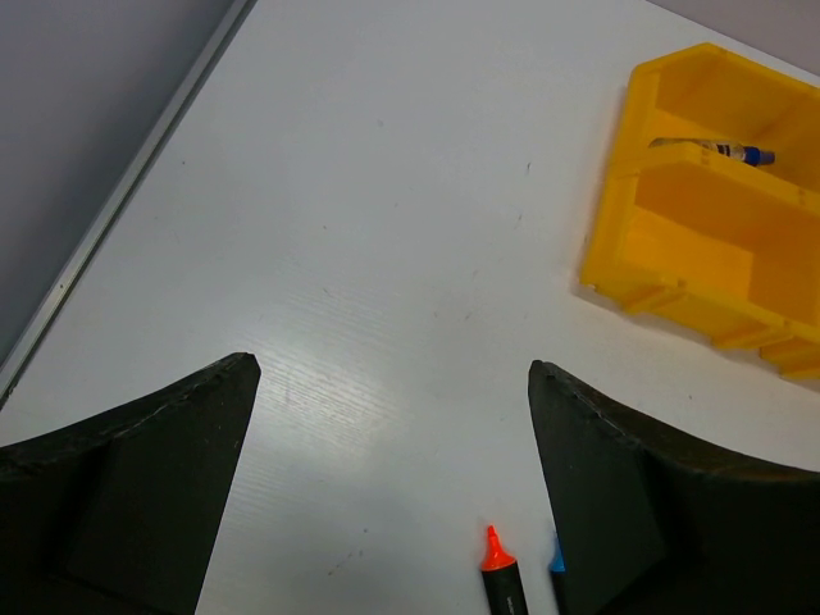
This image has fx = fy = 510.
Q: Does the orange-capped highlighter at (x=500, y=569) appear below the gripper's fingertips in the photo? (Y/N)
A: Y
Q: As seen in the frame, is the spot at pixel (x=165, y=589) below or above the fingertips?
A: below
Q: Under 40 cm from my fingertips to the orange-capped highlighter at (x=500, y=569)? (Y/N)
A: Y
